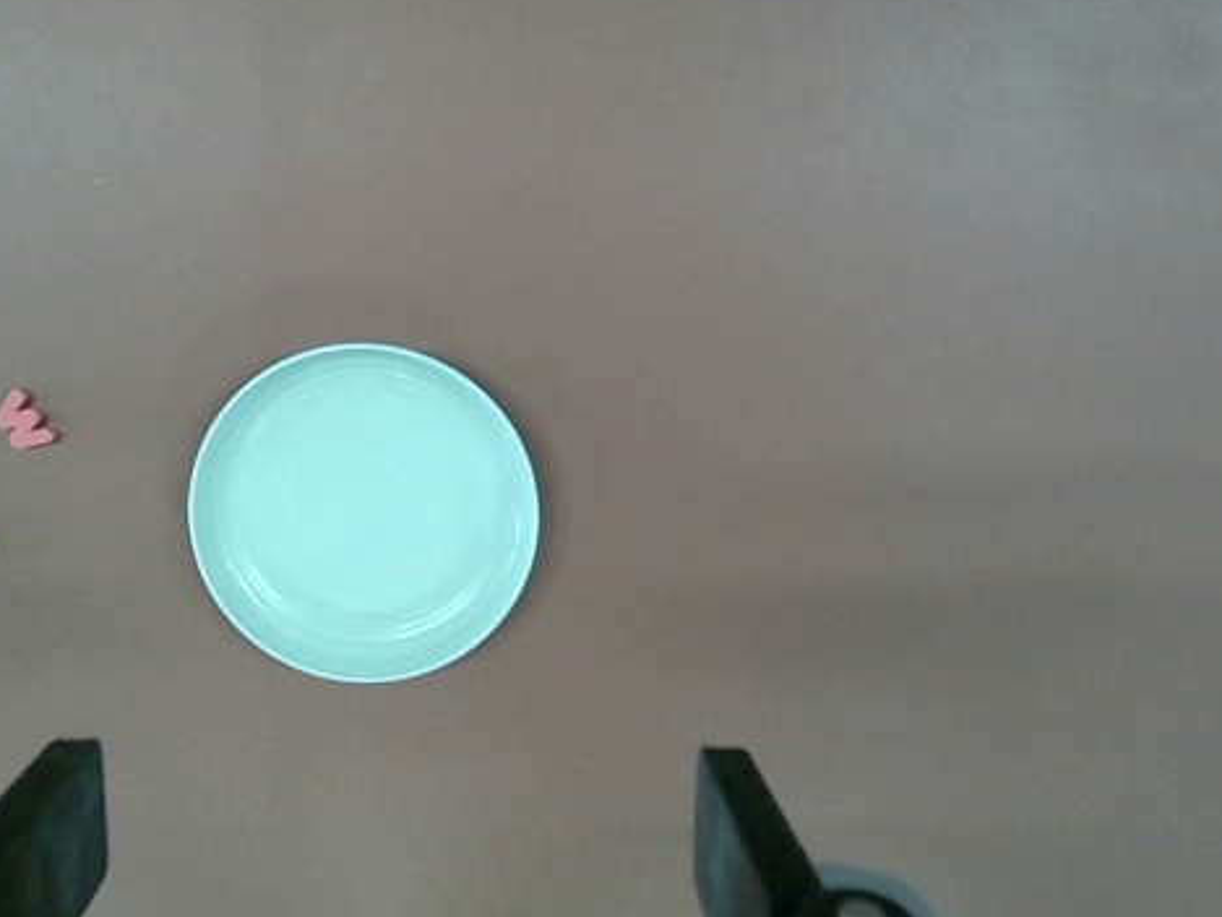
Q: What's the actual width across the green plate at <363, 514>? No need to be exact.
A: ~20 cm
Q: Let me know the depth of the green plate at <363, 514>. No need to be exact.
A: ~59 cm
